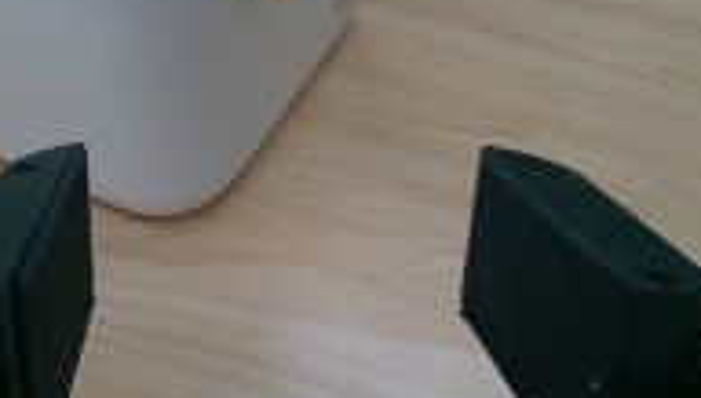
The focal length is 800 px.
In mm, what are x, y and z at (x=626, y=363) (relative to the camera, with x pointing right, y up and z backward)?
(24, -15, -78)

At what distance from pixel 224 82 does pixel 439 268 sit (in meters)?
0.102

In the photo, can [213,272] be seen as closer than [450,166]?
Yes

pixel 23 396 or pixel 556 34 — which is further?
pixel 556 34

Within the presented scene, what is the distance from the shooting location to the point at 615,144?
33.5cm

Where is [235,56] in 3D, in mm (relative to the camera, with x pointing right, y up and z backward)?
(-37, 45, -250)

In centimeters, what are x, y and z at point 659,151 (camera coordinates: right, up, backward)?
(11.8, 1.9, -33.4)

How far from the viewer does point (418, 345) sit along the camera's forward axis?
27.2 cm

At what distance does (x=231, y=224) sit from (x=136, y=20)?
0.338ft

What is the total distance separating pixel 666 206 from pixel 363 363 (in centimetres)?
13.2

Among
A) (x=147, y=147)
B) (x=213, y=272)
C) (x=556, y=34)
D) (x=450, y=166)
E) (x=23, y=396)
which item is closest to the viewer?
(x=23, y=396)

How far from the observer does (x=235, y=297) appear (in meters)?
0.279

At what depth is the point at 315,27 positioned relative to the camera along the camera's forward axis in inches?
12.33

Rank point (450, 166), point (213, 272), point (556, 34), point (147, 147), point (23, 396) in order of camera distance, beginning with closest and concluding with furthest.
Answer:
point (23, 396), point (147, 147), point (213, 272), point (450, 166), point (556, 34)

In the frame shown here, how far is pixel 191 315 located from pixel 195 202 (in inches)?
1.62

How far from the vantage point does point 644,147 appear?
334 mm

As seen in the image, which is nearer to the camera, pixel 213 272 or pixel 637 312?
pixel 637 312

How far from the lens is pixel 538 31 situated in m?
0.379

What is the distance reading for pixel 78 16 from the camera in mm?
216

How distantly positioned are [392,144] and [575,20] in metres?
0.118

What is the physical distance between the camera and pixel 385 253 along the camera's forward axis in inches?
11.57

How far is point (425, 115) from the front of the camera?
340 millimetres
